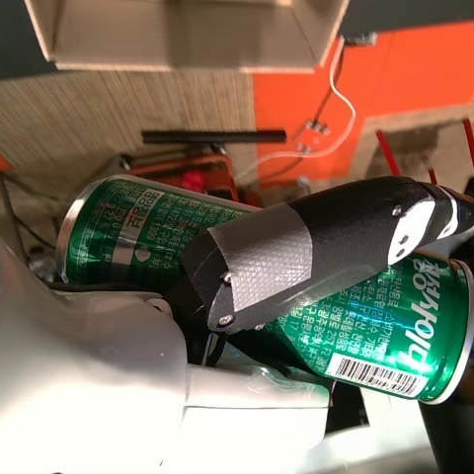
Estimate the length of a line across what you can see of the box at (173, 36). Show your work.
Actual size ≈ 22.3 cm
Edge pixels: (37, 36), (334, 36)
Apparent size = 334 − 37 = 297 px
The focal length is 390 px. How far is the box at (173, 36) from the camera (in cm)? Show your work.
Distance from the camera = focal length × actual size ÷ apparent size = 390 × 22.3 ÷ 297 = 29.3 cm
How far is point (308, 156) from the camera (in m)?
1.792
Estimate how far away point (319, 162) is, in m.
1.871
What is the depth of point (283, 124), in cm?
155.9
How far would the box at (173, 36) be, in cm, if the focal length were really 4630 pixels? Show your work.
Distance from the camera = focal length × actual size ÷ apparent size = 4630 × 22.3 ÷ 297 = 347.6 cm
